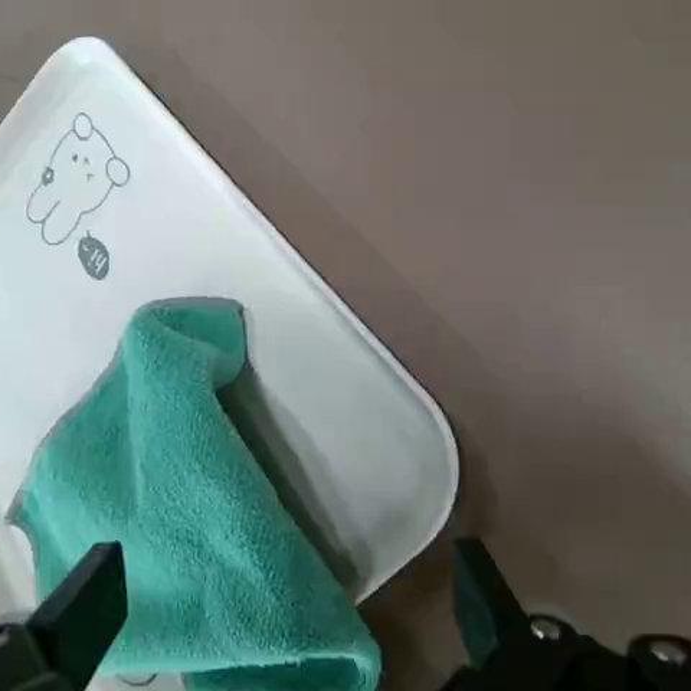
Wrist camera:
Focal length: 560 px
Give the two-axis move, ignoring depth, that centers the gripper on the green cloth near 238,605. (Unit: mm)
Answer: 18 left, 25 down
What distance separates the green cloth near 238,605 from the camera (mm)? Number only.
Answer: 169
